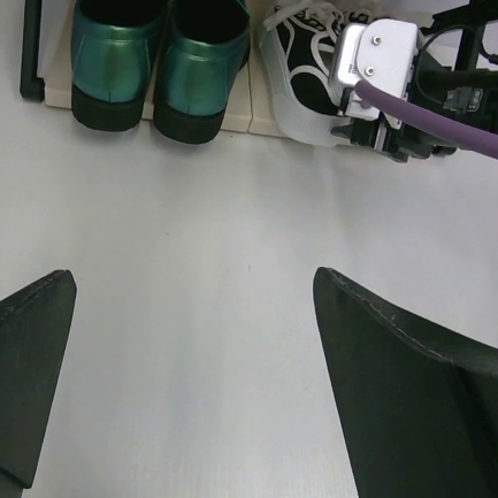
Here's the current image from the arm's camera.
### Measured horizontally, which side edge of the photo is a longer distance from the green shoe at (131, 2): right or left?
right

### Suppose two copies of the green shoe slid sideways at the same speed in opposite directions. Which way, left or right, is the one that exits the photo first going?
left

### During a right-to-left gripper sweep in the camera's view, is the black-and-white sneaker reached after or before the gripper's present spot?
before

